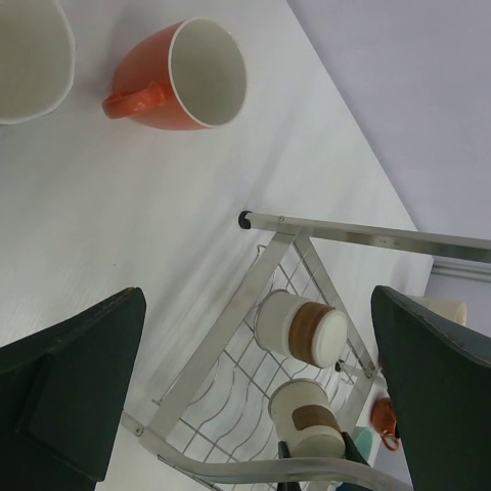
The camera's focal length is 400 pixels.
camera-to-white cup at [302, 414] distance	44.6 centimetres.
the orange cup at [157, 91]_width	7.7 centimetres.
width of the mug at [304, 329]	6.5 centimetres.
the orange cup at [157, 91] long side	11.3 centimetres.
